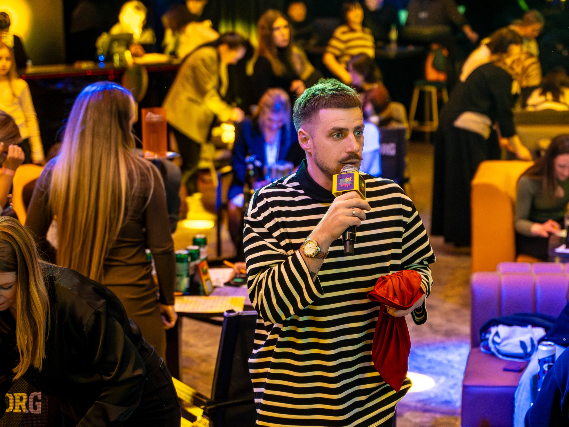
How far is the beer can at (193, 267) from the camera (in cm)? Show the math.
Opposite edges: (189, 245), (193, 282)
Actual span ≈ 17.0 cm
Span in pixels = √((193 − 189)² + (282 − 245)²) = 37 px
Focal length ≈ 1420 px
Depth = focal length × actual span / span in pixels = 1420 × 17.0 / 37 = 652.4 cm
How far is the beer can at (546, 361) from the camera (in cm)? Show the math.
Opposite edges: (540, 342), (539, 388)
Actual span ≈ 17.1 cm
Span in pixels = √((540 − 539)² + (388 − 342)²) = 46 px
Depth = focal length × actual span / span in pixels = 1420 × 17.1 / 46 = 527.9 cm
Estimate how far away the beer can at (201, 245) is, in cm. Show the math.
Opposite edges: (199, 234), (201, 260)
Actual span ≈ 12.0 cm
Span in pixels = √((201 − 199)² + (260 − 234)²) = 26 px
Depth = focal length × actual span / span in pixels = 1420 × 12.0 / 26 = 655.4 cm
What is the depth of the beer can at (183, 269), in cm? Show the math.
Opposite edges: (184, 249), (183, 294)
Actual span ≈ 19.4 cm
Span in pixels = √((184 − 183)² + (294 − 249)²) = 45 px
Depth = focal length × actual span / span in pixels = 1420 × 19.4 / 45 = 612.2 cm
